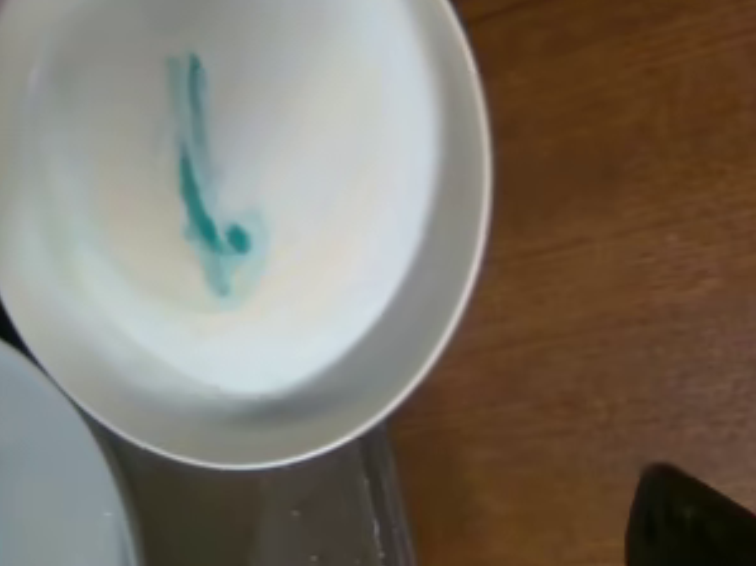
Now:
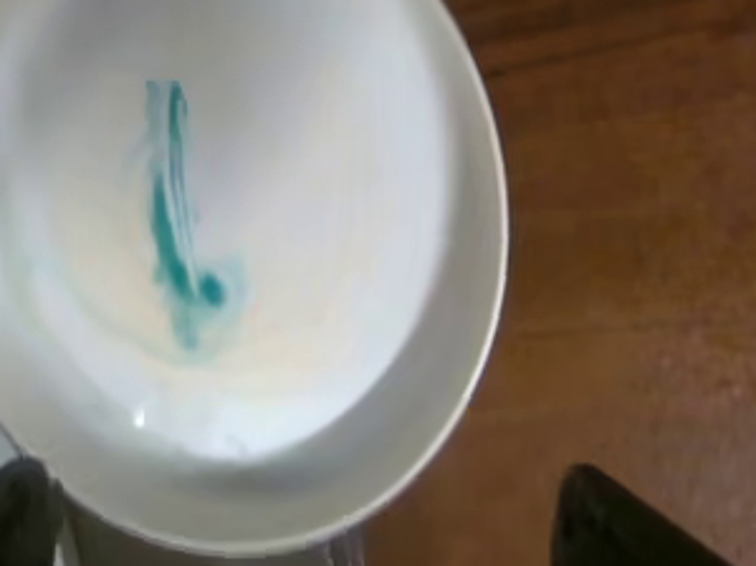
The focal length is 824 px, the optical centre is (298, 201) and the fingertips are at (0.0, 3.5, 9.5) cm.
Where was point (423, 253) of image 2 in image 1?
[420, 188]
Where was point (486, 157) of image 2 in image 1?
[468, 96]
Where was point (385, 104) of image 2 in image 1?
[378, 57]
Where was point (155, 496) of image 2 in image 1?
[199, 432]
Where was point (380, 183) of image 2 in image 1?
[378, 127]
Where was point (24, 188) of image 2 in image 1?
[60, 168]
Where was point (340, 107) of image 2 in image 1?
[339, 64]
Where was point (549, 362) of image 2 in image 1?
[543, 275]
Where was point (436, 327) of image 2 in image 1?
[432, 254]
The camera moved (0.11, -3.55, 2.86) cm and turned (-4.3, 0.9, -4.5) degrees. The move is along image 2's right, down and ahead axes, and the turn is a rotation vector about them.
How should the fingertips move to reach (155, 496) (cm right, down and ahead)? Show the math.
Same point in image 1: (199, 432)
Lens distortion: small
Corrected for the turn = (199, 432) rotated by (4.3, -0.9, 4.5) degrees = (173, 358)
Shift in y = 358 − 496 = -138 px
Pixels from centre = 358 − 201 = 157 px
Depth = (focal length × move down − pixels from centre × move ahead) / shift = (824 × (-3.55) − 157 × 2.86) / (-138) = (-2925.2 − 449.02) / (-138) = -3374.22 / (-138) = 24.5 cm
Right of the camera = (x − centre x) × depth / focal length = (155 − 298) × 24.5 / 824 = -4.3 cm
Down from the camera = (y − centre y) × depth / focal length = (496 − 201) × 24.5 / 824 = 8.8 cm
From the fingertips = (right, down, depth) − fingertips = (-4.3, 8.8, 24.5) − (0.0, 3.5, 9.5) = (-4.3, 5.3, 15.0) cm
Between the fingers? no
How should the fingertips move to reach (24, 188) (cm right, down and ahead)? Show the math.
Same point in image 1: (60, 168)
Lens distortion: small
Corrected for the turn = (60, 168) rotated by (4.3, -0.9, 4.5) degrees = (50, 86)
Shift in y = 86 − 188 = -102 px
Pixels from centre = 86 − 201 = -115 px
Depth = (focal length × move down − pixels from centre × move ahead) / shift = (824 × (-3.55) − (-115) × 2.86) / (-102) = (-2925.2 − (-328.9)) / (-102) = -2596.3 / (-102) = 25.5 cm
Right of the camera = (x − centre x) × depth / focal length = (24 − 298) × 25.5 / 824 = -8.5 cm
Down from the camera = (y − centre y) × depth / focal length = (188 − 201) × 25.5 / 824 = -0.4 cm
From the fingertips = (right, down, depth) − fingertips = (-8.5, -0.4, 25.5) − (0.0, 3.5, 9.5) = (-8.5, -3.9, 16.0) cm
Between the fingers? no
